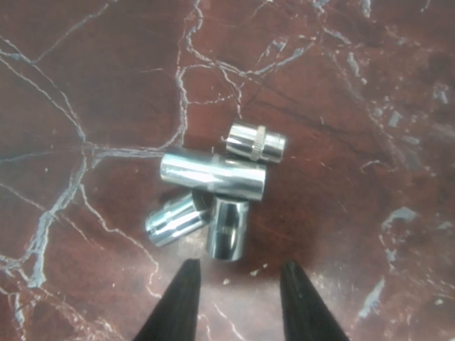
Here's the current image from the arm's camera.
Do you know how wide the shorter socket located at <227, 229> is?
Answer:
17 mm
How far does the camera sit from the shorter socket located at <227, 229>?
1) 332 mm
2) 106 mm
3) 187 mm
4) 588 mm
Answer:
2) 106 mm
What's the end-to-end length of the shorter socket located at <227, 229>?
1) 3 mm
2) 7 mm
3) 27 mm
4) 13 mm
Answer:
3) 27 mm
